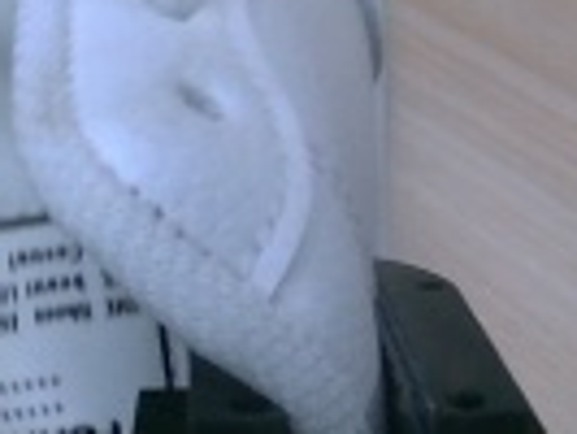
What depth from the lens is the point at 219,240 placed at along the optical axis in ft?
0.27

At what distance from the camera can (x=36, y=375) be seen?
9.7 centimetres

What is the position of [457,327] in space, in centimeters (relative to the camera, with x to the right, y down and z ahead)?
(1.6, 1.1, 9.0)

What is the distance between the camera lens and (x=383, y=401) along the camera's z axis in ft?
0.28

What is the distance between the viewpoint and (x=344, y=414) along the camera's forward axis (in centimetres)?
8.1

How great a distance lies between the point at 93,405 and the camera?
0.10 metres

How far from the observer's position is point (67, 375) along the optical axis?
97mm

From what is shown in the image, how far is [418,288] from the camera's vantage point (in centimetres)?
9.7

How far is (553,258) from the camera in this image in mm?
183

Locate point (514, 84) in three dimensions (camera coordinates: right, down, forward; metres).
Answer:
(0.044, -0.026, 0.191)

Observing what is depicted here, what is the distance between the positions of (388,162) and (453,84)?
0.067ft

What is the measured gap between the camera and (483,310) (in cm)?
18.2

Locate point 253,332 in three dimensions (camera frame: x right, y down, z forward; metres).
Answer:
(-0.003, 0.010, 0.081)

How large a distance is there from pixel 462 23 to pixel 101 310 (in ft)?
0.39
